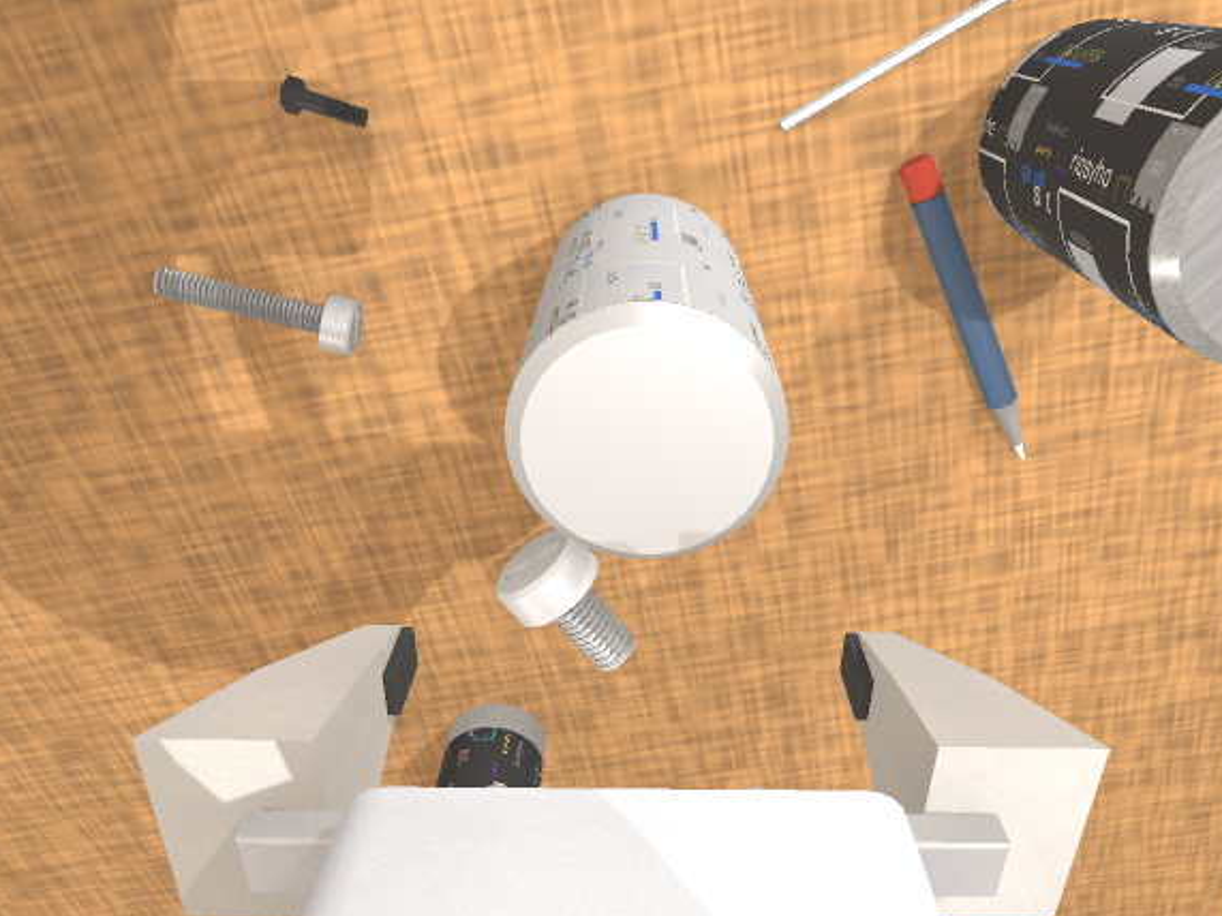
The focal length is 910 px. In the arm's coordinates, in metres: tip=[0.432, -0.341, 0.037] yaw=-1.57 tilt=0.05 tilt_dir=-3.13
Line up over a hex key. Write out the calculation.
Hex key: at (891, 60)
Spot straight below the gripper: (633, 503)
Error right in the image ≈ 0.075 m
Error up in the image ≈ 0.088 m
Image right, in the arm's axes = (cos(yaw), sin(yaw)) = (cos(-1.57), sin(-1.57)) = (0.001, -1.000)
Image up, in the arm's axes = (-sin(yaw), cos(yaw)) = (1.000, 0.001)
Move = error right × image right + error up × image up = 0.075 × (0.001, -1.000) + 0.088 × (1.000, 0.001) = (0.088, -0.075) m
Goal = tip + move = (0.432, -0.341) + (0.088, -0.075) = (0.520, -0.416) m
Length of the move = √(0.088² + (-0.075)²) = 0.116 m
Already lined up (within 0.02 m)? 0.116 ≥ 0.02, so no
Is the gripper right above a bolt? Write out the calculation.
Bolt: at (559, 591)
Spot straight below the gripper: (633, 503)
Error right in the image ≈ -0.027 m
Error up in the image ≈ -0.087 m
Image right, in the arm's axes = (cos(yaw), sin(yaw)) = (cos(-1.57), sin(-1.57)) = (0.001, -1.000)
Image up, in the arm's axes = (-sin(yaw), cos(yaw)) = (1.000, 0.001)
Move = error right × image right + error up × image up = -0.027 × (0.001, -1.000) + (-0.087) × (1.000, 0.001) = (-0.087, 0.027) m
Goal = tip + move = (0.432, -0.341) + (-0.087, 0.027) = (0.345, -0.314) m
Length of the move = √((-0.087)² + 0.027²) = 0.091 m
Lined up (within 0.02 m)? 0.091 ≥ 0.02, so no
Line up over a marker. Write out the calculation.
Marker: at (961, 292)
Spot straight below the gripper: (633, 503)
Error right in the image ≈ 0.108 m
Error up in the image ≈ 0.020 m
Image right, in the arm's axes = (cos(yaw), sin(yaw)) = (cos(-1.57), sin(-1.57)) = (0.001, -1.000)
Image up, in the arm's axes = (-sin(yaw), cos(yaw)) = (1.000, 0.001)
Move = error right × image right + error up × image up = 0.108 × (0.001, -1.000) + 0.020 × (1.000, 0.001) = (0.020, -0.108) m
Goal = tip + move = (0.432, -0.341) + (0.020, -0.108) = (0.452, -0.449) m
Length of the move = √(0.020² + (-0.108)²) = 0.110 m
Already lined up (within 0.02 m)? 0.110 ≥ 0.02, so no
